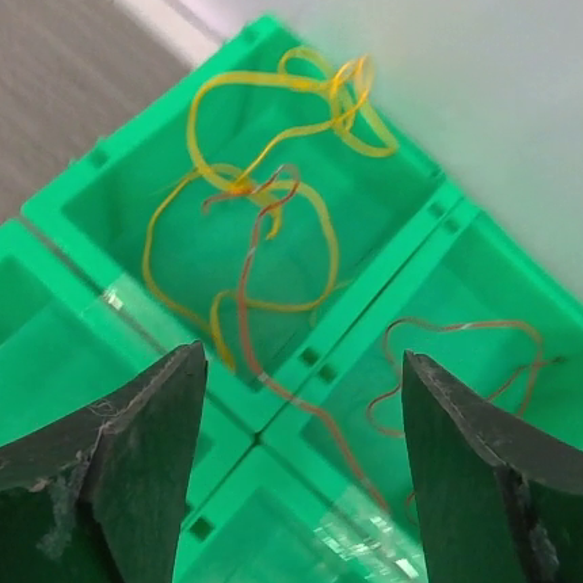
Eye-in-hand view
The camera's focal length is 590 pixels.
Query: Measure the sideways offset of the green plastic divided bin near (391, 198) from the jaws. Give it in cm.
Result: right 4.7
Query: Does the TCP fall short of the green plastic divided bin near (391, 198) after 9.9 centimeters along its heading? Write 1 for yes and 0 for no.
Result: 1
